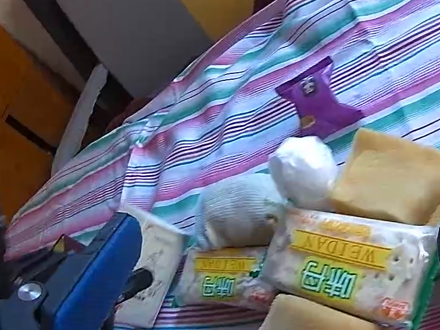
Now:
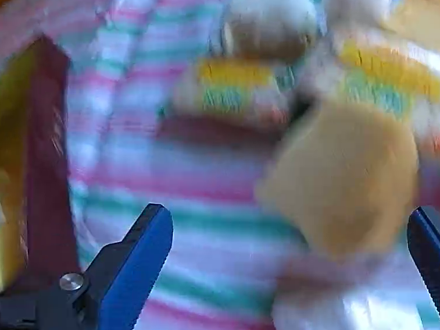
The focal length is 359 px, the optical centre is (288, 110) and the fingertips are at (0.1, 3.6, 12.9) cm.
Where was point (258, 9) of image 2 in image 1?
[226, 204]
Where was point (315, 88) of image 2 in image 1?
[277, 279]
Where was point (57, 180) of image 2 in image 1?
out of view
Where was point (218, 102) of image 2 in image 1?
[214, 289]
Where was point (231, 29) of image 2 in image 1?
[209, 225]
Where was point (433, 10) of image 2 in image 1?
[379, 160]
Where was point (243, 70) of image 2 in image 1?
[227, 258]
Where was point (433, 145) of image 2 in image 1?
[384, 312]
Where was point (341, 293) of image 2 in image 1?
out of view
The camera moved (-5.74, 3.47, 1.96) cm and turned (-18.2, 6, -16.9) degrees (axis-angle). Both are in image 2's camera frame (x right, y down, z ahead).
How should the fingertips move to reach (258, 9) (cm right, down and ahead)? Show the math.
In image 1: (226, 204)
Lens distortion: small
Corrected for the turn = (226, 204) rotated by (18.2, -6, 16.9) degrees = (180, 63)
Shift in x = 180 − 258 = -78 px
Pixels from centre = 180 − 288 = -108 px
Depth = (focal length × move right − pixels from centre × move ahead) / shift = (359 × (-5.74) − (-108) × 1.96) / (-78) = (-2060.66 − (-211.68)) / (-78) = -1848.98 / (-78) = 23.7 cm
Right of the camera ≈ -2.0 cm
Down from the camera ≈ -6.9 cm
From the fingertips = (right, down, depth) − fingertips = (-2.0, -6.9, 23.7) − (0.1, 3.6, 12.9) = (-2.1, -10.5, 10.8) cm
Between the fingers? no
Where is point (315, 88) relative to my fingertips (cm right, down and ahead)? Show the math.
In image 1: (277, 279)
Lens distortion: noticeable, but triangulation still works here
Corrected for the turn = (277, 279) rotated by (18.2, -6, 16.9) degrees = (213, 142)
Shift in x = 213 − 315 = -102 px
Pixels from centre = 213 − 288 = -75 px
Depth = (focal length × move right − pixels from centre × move ahead) / shift = (359 × (-5.74) − (-75) × 1.96) / (-102) = (-2060.66 − (-147)) / (-102) = -1913.66 / (-102) = 18.8 cm
Right of the camera = (x − centre x) × depth / focal length = (315 − 288) × 18.8 / 359 = 1.4 cm
Down from the camera = (y − centre y) × depth / focal length = (88 − 110) × 18.8 / 359 = -1.2 cm
From the fingertips = (right, down, depth) − fingertips = (1.4, -1.2, 18.8) − (0.1, 3.6, 12.9) = (1.3, -4.8, 5.9) cm
Between the fingers? no
